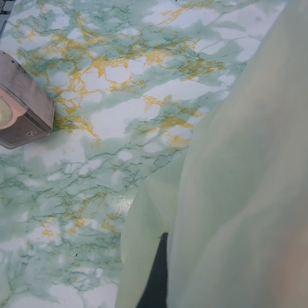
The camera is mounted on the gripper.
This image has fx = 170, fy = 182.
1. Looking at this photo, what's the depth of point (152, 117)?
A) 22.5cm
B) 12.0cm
A)
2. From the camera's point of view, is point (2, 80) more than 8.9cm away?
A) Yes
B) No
A)
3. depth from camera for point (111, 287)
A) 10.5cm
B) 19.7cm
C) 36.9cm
B)
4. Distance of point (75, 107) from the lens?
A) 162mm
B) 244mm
B)
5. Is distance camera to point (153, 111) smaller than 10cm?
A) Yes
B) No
B)
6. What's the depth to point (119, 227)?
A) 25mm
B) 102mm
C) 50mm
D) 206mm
D)
